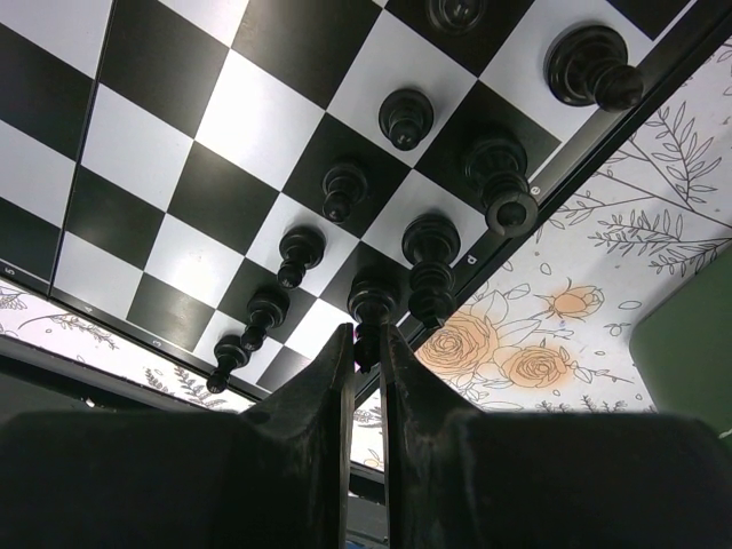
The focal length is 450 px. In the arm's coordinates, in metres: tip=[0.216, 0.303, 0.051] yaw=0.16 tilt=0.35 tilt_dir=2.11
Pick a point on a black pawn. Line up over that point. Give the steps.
Black pawn: at (303, 245)
Going straight down, the gripper lands at: (365, 337)
Error right in the picture ≈ -0.023 m
Error up in the picture ≈ 0.024 m
Picture right, in the arm's axes = (cos(yaw), sin(yaw)) = (cos(0.16), sin(0.16)) = (0.987, 0.159)
Picture up, in the arm's axes = (-sin(yaw), cos(yaw)) = (-0.159, 0.987)
Move = error right × picture right + error up × picture up = -0.023 × (0.987, 0.159) + 0.024 × (-0.159, 0.987) = (-0.027, 0.020) m
Goal = tip + move = (0.216, 0.303) + (-0.027, 0.020) = (0.189, 0.323) m
Distance to move = √((-0.027)² + 0.020²) = 0.034 m
Lined up before moving (within 0.02 m)? 0.034 ≥ 0.02, so no
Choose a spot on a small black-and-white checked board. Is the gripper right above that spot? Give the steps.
Small black-and-white checked board: at (191, 120)
Going straight down, the gripper lands at: (365, 337)
Error right in the picture ≈ -0.056 m
Error up in the picture ≈ 0.065 m
Picture right, in the arm's axes = (cos(yaw), sin(yaw)) = (cos(0.16), sin(0.16)) = (0.987, 0.159)
Picture up, in the arm's axes = (-sin(yaw), cos(yaw)) = (-0.159, 0.987)
Move = error right × picture right + error up × picture up = -0.056 × (0.987, 0.159) + 0.065 × (-0.159, 0.987) = (-0.066, 0.055) m
Goal = tip + move = (0.216, 0.303) + (-0.066, 0.055) = (0.150, 0.358) m
Distance to move = √((-0.066)² + 0.055²) = 0.086 m
Lined up (within 0.02 m)? 0.086 ≥ 0.02, so no
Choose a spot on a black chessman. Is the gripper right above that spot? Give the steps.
Black chessman: at (430, 243)
Going straight down, the gripper lands at: (365, 337)
Error right in the picture ≈ 0.020 m
Error up in the picture ≈ 0.029 m
Picture right, in the arm's axes = (cos(yaw), sin(yaw)) = (cos(0.16), sin(0.16)) = (0.987, 0.159)
Picture up, in the arm's axes = (-sin(yaw), cos(yaw)) = (-0.159, 0.987)
Move = error right × picture right + error up × picture up = 0.020 × (0.987, 0.159) + 0.029 × (-0.159, 0.987) = (0.015, 0.032) m
Goal = tip + move = (0.216, 0.303) + (0.015, 0.032) = (0.231, 0.335) m
Distance to move = √(0.015² + 0.032²) = 0.035 m
Lined up (within 0.02 m)? 0.035 ≥ 0.02, so no
